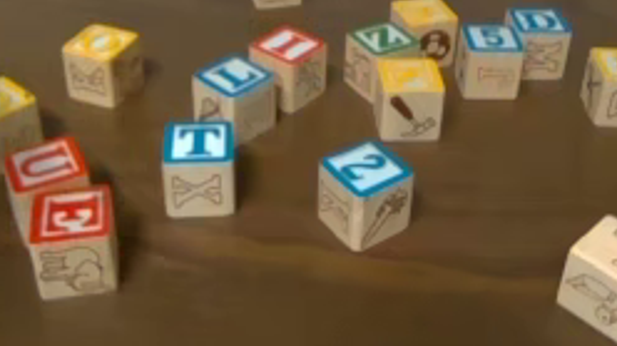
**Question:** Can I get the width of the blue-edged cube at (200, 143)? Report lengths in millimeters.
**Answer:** Around 30 millimeters.

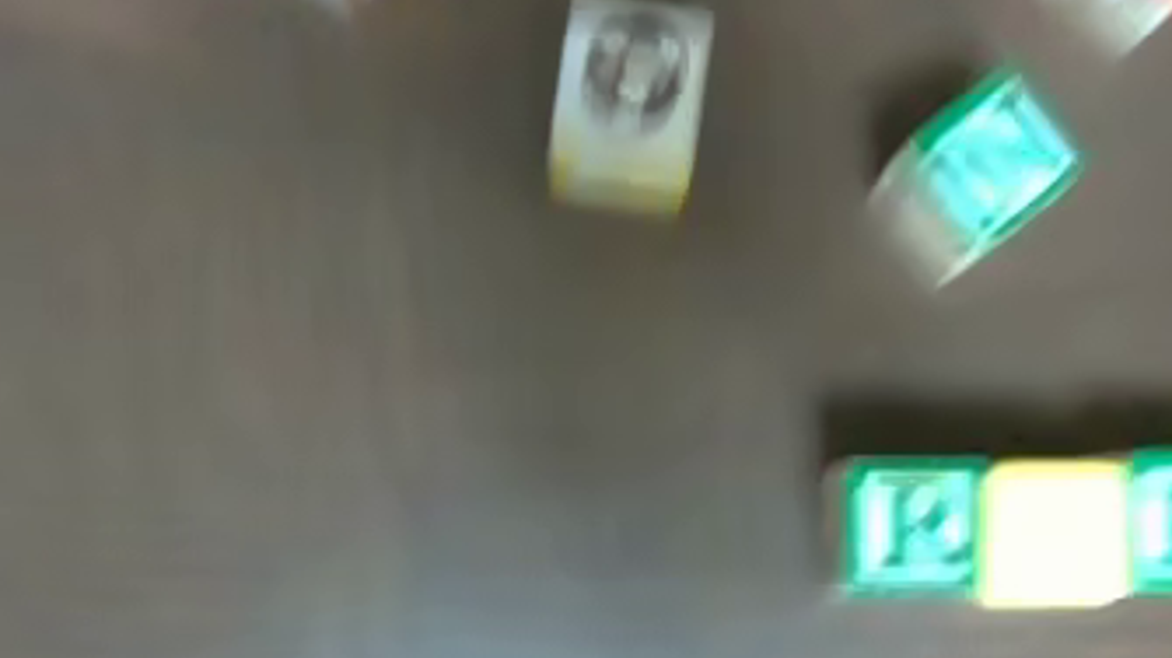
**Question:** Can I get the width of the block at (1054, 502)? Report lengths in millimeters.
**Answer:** Around 31 millimeters.

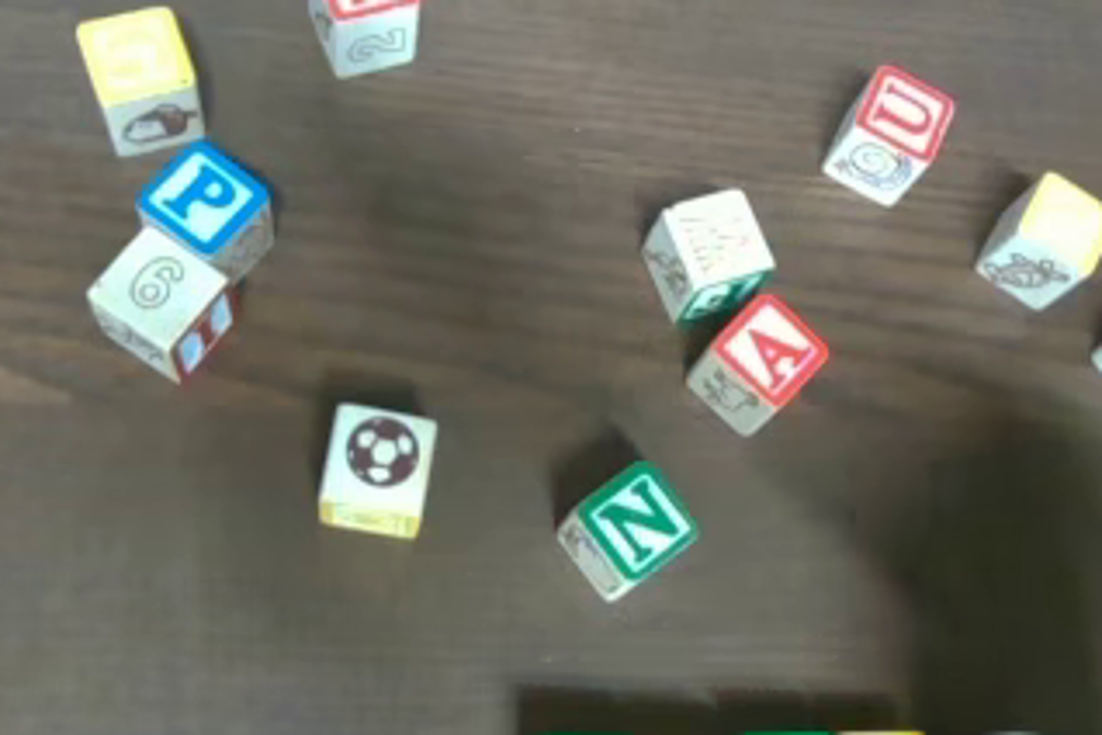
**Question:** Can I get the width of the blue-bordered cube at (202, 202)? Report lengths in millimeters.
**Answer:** Around 37 millimeters.

